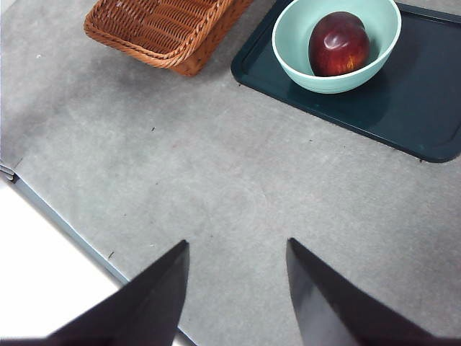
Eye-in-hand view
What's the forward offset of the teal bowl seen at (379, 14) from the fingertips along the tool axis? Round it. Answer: 25 cm
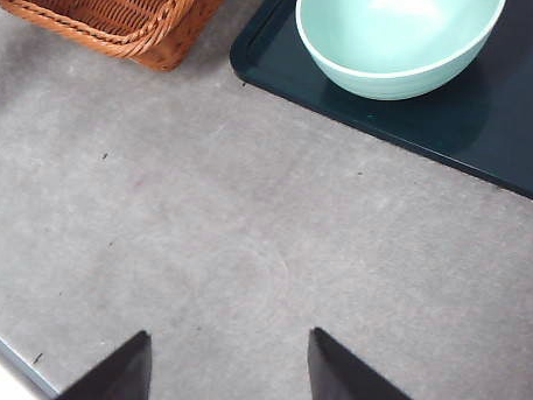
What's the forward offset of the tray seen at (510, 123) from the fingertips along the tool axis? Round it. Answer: 22 cm
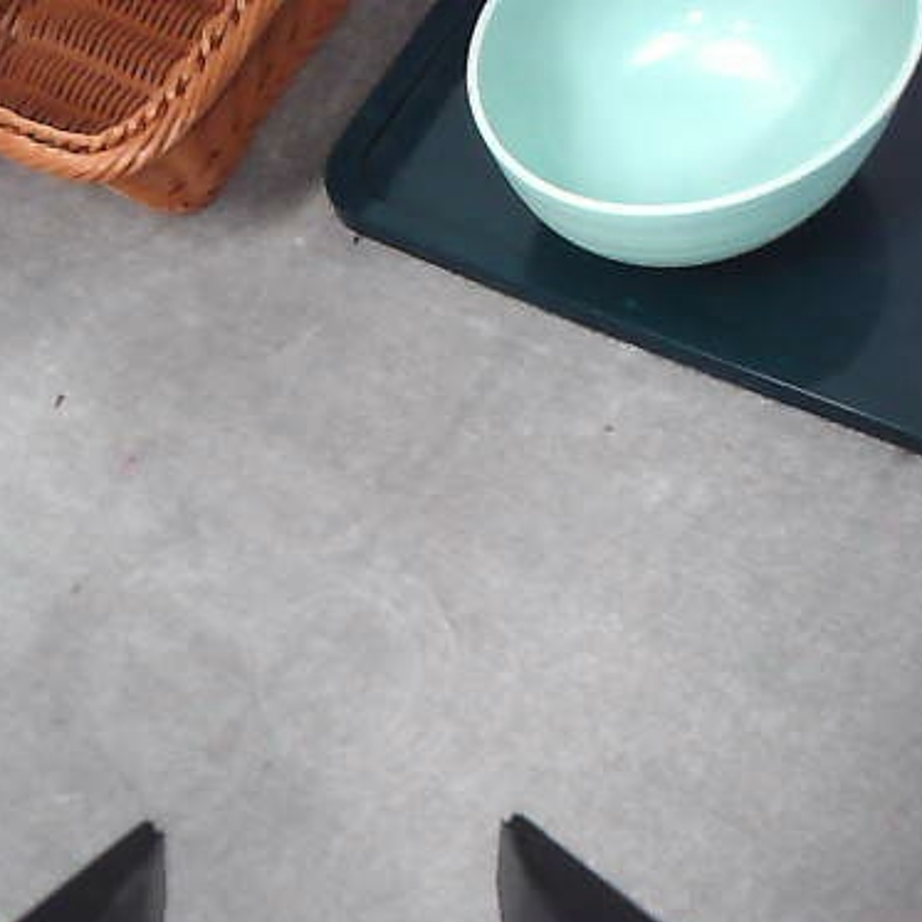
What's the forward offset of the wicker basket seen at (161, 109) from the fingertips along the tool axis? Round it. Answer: 28 cm
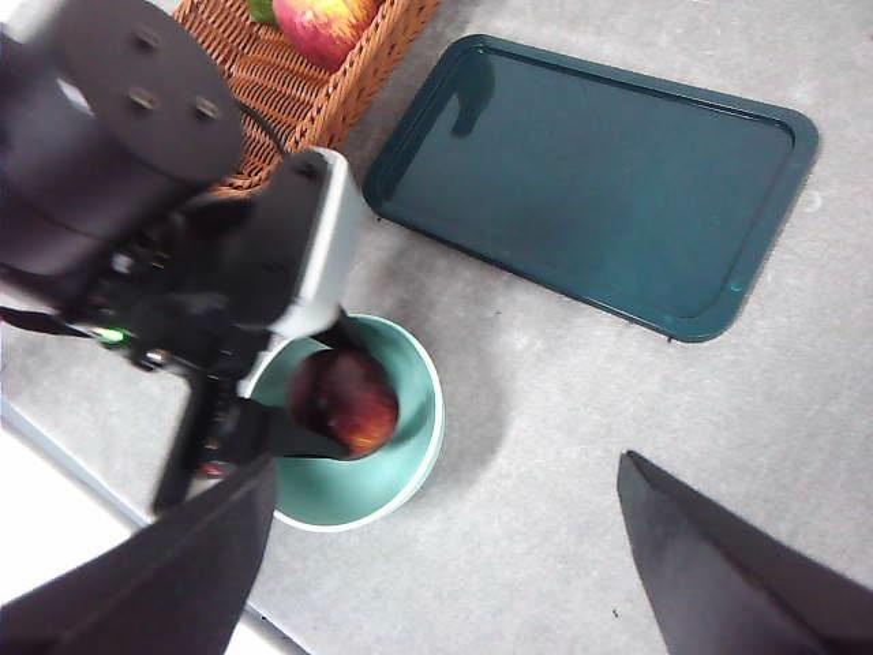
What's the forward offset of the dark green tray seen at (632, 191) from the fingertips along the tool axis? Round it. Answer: 29 cm
